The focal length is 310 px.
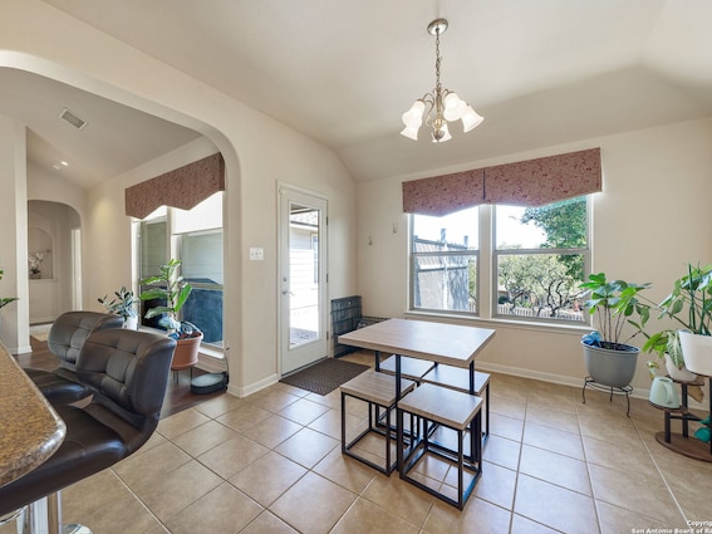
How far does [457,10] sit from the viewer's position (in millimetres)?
1882

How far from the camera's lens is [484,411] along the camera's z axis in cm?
261

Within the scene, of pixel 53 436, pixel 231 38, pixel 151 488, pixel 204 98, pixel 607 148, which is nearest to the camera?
pixel 53 436

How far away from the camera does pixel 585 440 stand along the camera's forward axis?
2.26m

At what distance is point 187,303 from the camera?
405 centimetres

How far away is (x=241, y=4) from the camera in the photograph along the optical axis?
179 centimetres

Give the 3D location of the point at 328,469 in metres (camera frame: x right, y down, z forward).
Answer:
(-0.17, 1.23, 1.88)

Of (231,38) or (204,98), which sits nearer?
(231,38)

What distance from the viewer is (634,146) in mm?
3008

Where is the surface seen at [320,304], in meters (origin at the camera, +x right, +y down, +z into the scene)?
(-0.46, 0.47, 3.88)

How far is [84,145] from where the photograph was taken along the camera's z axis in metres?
3.97

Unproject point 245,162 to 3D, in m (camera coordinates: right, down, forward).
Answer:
(-1.06, -0.99, 2.87)

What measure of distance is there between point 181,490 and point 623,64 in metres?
4.16

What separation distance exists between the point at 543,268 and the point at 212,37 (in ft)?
11.9

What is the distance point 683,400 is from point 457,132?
9.44 feet

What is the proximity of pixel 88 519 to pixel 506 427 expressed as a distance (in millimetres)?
2625

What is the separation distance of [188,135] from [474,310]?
12.8 feet

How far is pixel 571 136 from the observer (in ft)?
10.4

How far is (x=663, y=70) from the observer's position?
2.46 meters

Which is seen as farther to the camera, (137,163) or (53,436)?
(137,163)

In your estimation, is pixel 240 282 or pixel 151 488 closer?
pixel 151 488

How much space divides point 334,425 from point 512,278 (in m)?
2.53

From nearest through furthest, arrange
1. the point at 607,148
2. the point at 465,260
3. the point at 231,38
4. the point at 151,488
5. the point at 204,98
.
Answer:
the point at 151,488
the point at 231,38
the point at 204,98
the point at 607,148
the point at 465,260
